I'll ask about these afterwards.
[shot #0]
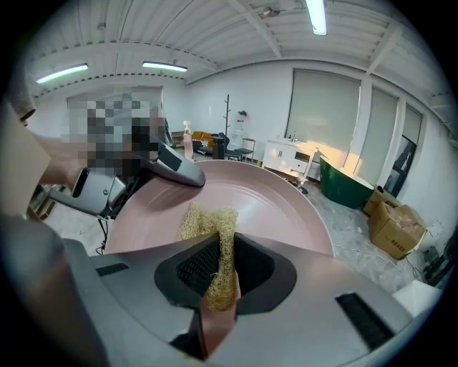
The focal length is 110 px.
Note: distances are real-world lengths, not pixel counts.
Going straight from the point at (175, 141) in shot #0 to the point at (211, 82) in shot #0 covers 2.55 m.
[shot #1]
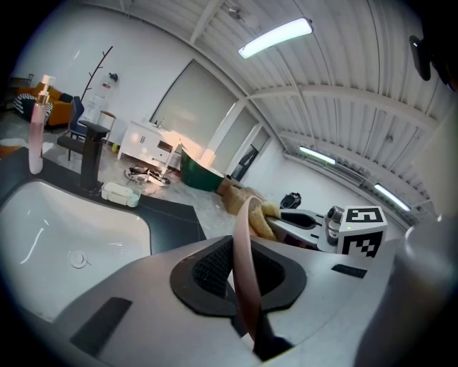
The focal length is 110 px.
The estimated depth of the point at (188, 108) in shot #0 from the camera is 3.82 m.
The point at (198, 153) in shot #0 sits 3.32 m from the camera.
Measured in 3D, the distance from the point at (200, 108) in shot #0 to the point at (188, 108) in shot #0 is 0.79 m.
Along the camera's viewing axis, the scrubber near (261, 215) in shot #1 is 0.18 m out.
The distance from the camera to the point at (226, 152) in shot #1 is 3.23 m.
